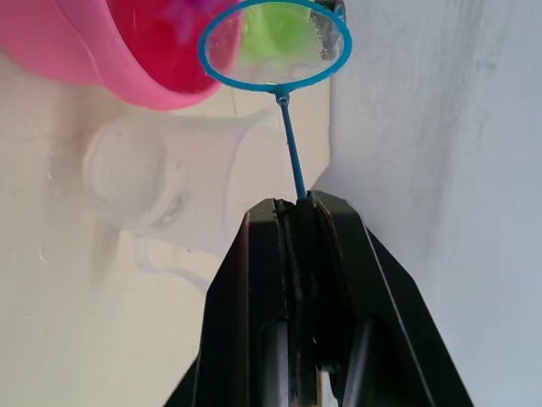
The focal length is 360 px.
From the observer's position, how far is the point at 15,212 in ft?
0.659

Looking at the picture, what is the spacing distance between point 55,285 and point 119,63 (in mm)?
153

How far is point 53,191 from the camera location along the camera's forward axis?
219 mm

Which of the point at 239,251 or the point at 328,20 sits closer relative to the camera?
the point at 239,251

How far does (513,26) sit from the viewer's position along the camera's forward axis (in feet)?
1.949

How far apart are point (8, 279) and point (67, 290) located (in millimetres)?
42

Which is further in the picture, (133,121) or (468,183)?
(468,183)

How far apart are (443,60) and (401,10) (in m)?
0.123

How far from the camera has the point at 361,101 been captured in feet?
2.560

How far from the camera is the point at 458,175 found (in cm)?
77.1

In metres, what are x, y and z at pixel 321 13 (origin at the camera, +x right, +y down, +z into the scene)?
(0.028, -0.108, 0.201)

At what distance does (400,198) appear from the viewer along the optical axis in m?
0.856

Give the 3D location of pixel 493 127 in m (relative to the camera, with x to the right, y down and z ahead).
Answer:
(0.428, -0.146, 0.694)

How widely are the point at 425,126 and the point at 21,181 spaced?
29.00 inches

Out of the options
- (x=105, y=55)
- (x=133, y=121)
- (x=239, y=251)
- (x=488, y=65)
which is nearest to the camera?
(x=239, y=251)

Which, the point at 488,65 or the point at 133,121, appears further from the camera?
the point at 488,65

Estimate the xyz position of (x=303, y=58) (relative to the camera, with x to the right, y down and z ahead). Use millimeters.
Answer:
(18, -77, 191)

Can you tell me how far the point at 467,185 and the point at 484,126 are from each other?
13.3 cm

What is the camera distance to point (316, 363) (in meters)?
0.067

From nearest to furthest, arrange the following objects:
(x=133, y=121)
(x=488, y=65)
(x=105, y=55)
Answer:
(x=105, y=55)
(x=133, y=121)
(x=488, y=65)

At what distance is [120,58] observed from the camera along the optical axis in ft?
0.529

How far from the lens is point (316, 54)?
191 millimetres

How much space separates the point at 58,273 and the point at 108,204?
0.055 meters
